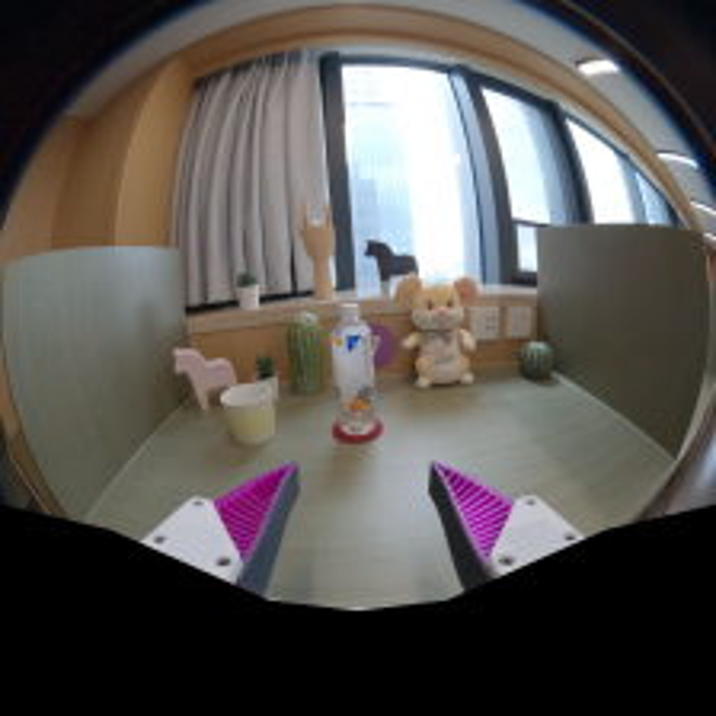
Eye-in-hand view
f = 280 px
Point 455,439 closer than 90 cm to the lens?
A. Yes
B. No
A.
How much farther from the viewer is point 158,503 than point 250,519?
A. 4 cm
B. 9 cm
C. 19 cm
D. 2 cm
C.
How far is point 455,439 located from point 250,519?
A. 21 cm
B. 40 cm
B.
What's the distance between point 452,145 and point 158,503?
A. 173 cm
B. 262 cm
A.
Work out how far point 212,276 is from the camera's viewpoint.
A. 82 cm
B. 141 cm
A.
